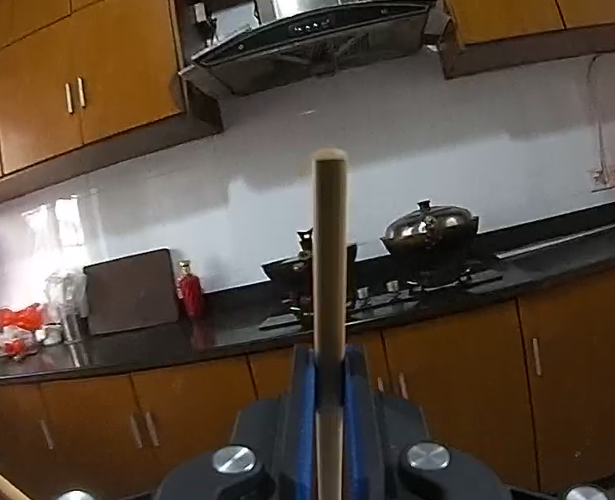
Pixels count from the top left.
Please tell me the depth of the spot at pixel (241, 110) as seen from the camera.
About 1927 mm from the camera.
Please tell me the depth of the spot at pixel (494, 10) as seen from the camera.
About 1430 mm from the camera.
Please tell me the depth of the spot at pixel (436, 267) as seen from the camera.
About 1571 mm from the camera.
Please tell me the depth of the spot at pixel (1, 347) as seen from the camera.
About 1908 mm from the camera.
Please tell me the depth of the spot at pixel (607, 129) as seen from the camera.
About 1725 mm from the camera.
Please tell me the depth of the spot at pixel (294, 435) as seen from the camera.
About 88 mm from the camera.
